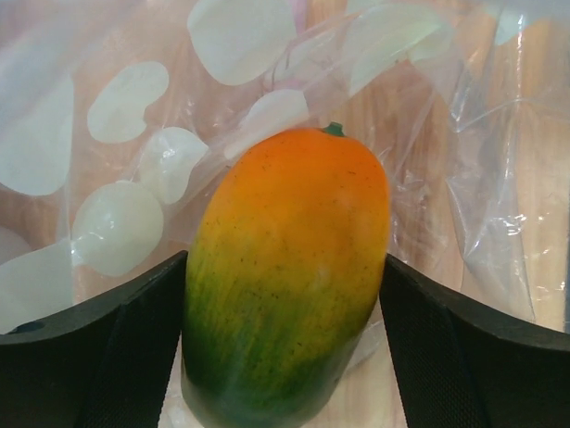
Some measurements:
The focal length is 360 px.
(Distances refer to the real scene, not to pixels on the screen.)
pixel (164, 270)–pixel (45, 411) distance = 65 millimetres
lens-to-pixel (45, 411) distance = 63 millimetres
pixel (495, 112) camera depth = 152 millimetres
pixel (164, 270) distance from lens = 126 millimetres
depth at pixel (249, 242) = 102 millimetres
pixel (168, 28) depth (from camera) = 167 millimetres
